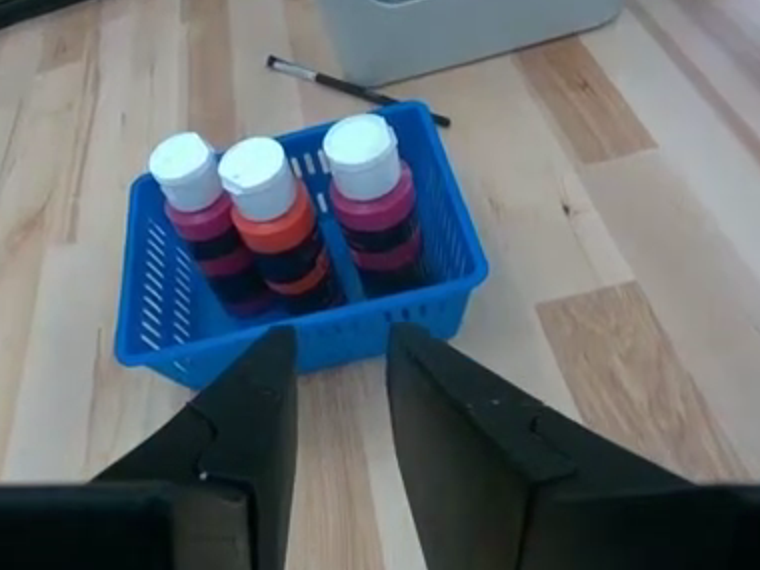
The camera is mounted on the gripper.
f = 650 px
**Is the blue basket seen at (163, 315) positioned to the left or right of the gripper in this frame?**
left

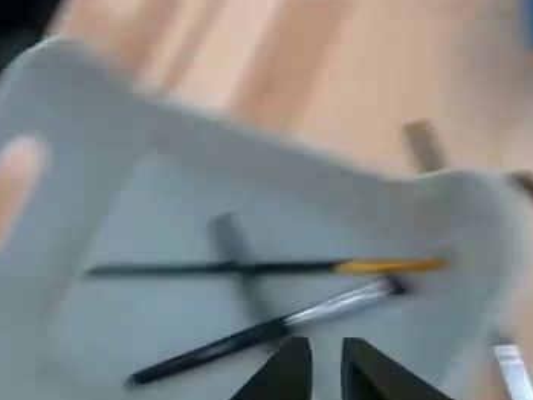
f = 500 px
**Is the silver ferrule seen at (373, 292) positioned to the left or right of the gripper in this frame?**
right

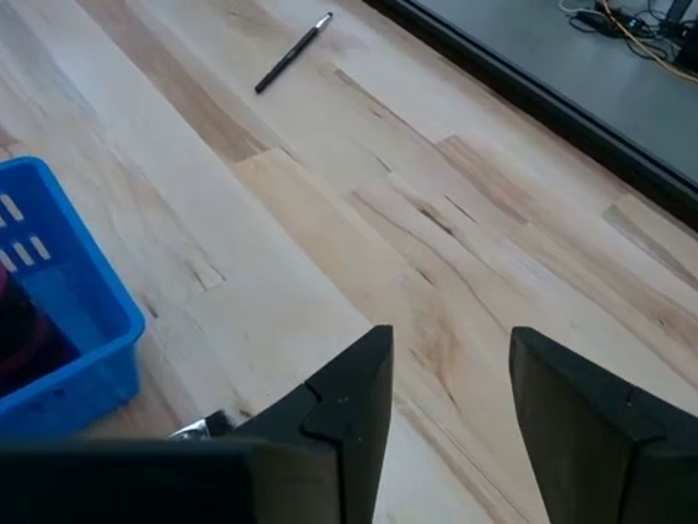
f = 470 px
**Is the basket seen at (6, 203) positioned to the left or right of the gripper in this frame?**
left

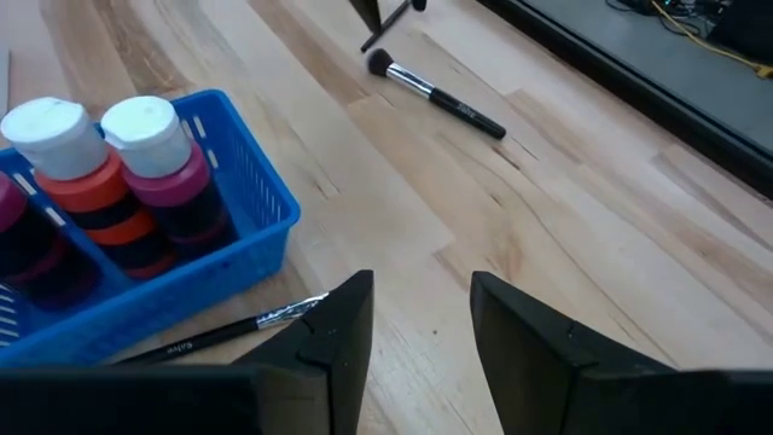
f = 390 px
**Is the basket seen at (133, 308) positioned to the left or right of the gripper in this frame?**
left

